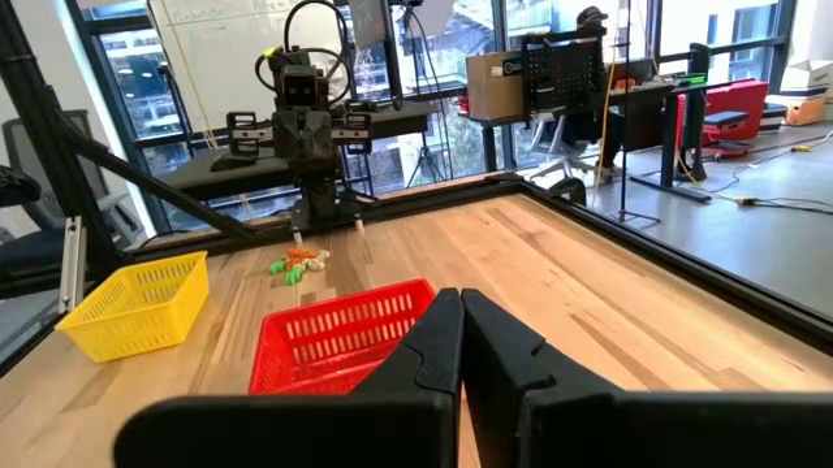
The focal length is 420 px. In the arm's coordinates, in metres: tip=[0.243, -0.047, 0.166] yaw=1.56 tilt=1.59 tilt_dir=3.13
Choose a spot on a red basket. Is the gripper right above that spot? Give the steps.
Red basket: at (331, 338)
Where the gripper would land: below the image
Error right in the image ≈ -0.119 m
Error up in the image ≈ 0.242 m
Image right, in the arm's axes = (cos(yaw), sin(yaw)) = (cos(1.56), sin(1.56)) = (0.011, 1.000)
Image up, in the arm's axes = (-sin(yaw), cos(yaw)) = (-1.000, 0.011)
Move = error right × image right + error up × image up = -0.119 × (0.011, 1.000) + 0.242 × (-1.000, 0.011) = (-0.243, -0.116) m
Goal = tip + move = (0.243, -0.047) + (-0.243, -0.116) = (0.000, -0.163) m
Distance to move = √((-0.243)² + (-0.116)²) = 0.269 m
Lined up (within 0.02 m)? 0.269 ≥ 0.02, so no
